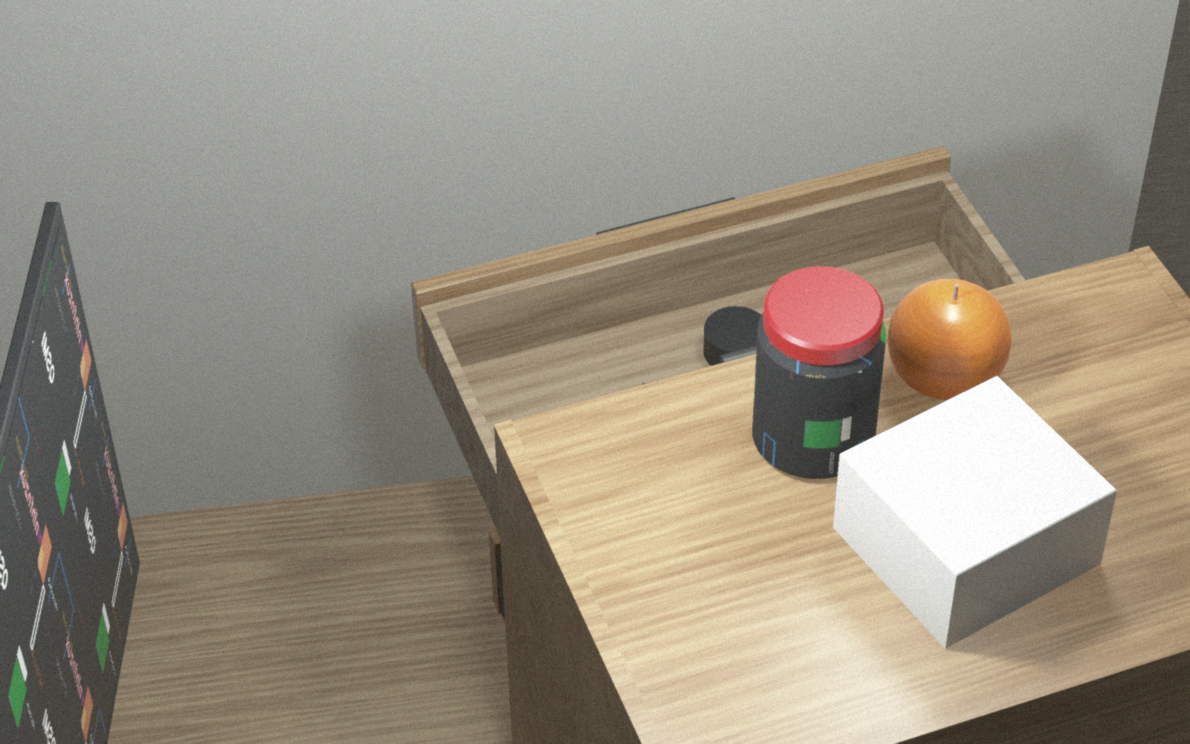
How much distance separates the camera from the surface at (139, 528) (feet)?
About 5.8 ft.
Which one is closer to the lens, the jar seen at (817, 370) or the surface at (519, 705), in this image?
The jar seen at (817, 370).
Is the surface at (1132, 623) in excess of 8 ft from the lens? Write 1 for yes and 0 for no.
0
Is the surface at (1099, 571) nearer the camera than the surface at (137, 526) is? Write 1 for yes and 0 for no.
1
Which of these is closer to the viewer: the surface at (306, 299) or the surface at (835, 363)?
The surface at (835, 363).
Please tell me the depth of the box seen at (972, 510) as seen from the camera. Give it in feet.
About 4.1 ft.
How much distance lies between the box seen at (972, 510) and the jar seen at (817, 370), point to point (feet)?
About 0.4 ft.
